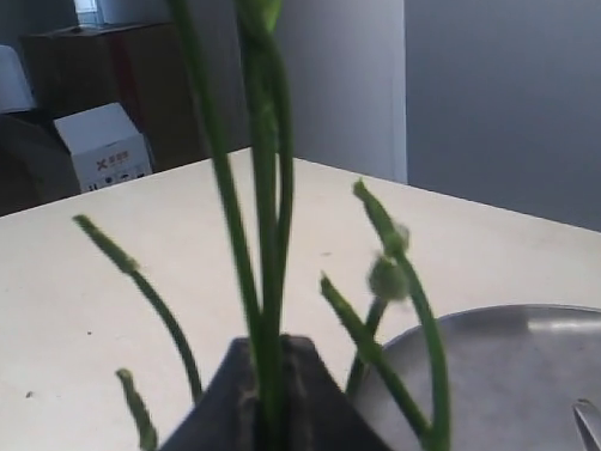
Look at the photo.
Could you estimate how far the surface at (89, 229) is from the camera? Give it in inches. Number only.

25.8

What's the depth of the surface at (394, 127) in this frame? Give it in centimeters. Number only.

113.3

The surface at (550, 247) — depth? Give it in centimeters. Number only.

53.3

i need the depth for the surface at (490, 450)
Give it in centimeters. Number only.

31.9

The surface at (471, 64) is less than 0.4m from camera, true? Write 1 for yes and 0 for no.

0

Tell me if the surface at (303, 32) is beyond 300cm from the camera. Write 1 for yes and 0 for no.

0

